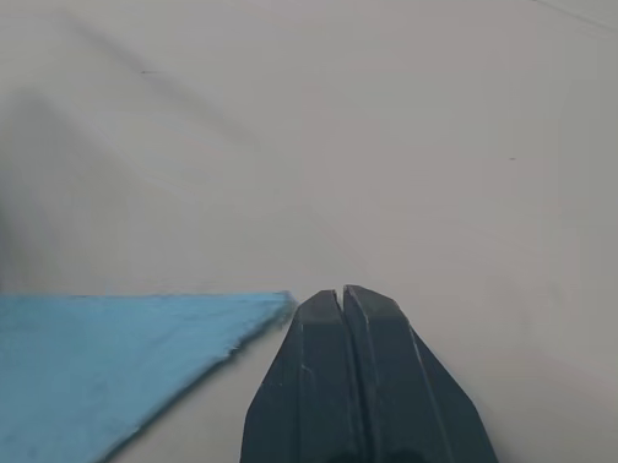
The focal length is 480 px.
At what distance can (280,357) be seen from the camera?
2.88 inches

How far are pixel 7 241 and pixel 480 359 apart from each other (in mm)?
117

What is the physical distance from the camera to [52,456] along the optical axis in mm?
85

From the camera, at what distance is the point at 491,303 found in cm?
10.2

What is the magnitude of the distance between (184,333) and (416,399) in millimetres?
54

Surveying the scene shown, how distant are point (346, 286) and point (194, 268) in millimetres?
40

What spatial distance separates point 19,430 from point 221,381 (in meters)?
0.040

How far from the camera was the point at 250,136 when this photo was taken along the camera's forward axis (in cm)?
14.1

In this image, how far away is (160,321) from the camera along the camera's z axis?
10.1cm

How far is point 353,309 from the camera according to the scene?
0.265ft

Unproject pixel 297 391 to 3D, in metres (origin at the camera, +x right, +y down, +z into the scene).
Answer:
(-0.002, 0.022, 0.065)

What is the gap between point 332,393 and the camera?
0.064 m

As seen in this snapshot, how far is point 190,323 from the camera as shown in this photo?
0.100m

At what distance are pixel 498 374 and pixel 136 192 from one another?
0.323ft

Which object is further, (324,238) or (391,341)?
(324,238)

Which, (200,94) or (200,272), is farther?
(200,94)

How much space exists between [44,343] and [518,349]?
0.327 feet

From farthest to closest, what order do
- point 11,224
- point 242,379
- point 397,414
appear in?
point 11,224
point 242,379
point 397,414

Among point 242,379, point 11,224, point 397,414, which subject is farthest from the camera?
point 11,224

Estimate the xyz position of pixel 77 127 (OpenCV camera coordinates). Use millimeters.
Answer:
(-72, -32, 150)

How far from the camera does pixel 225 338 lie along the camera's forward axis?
0.095 meters

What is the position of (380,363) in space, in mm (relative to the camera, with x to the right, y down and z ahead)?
(10, 19, 68)

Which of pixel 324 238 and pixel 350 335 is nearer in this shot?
pixel 350 335
